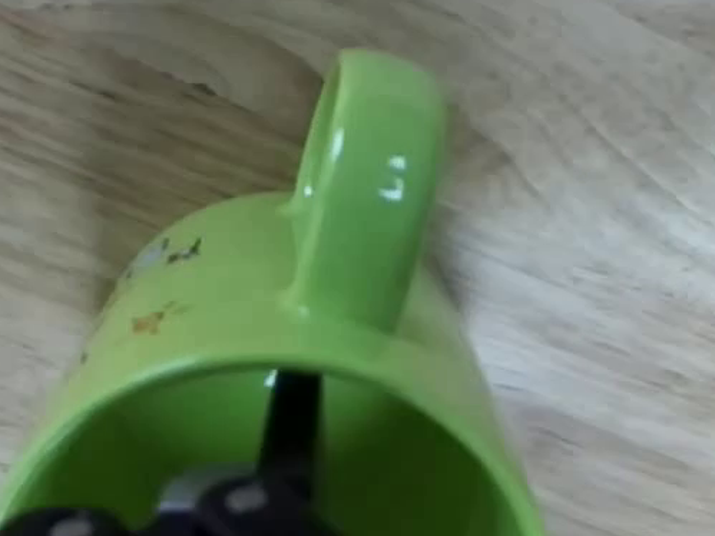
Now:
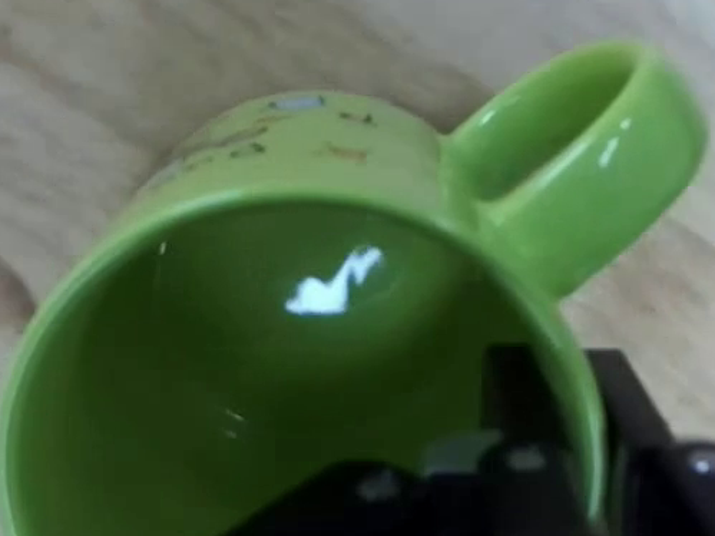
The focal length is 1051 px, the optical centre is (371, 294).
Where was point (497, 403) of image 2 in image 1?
on the gripper
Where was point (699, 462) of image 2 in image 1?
on the gripper
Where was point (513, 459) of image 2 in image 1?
on the gripper
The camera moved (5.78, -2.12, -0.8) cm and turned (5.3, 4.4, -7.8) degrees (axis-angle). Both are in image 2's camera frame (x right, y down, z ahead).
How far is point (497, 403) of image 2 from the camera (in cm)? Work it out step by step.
Match in image 1: it moves with the camera, so can't triangulate
Estimated depth: about 15.1 cm
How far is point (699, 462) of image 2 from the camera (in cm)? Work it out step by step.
Match in image 1: it moves with the camera, so can't triangulate
Estimated depth: about 12.8 cm
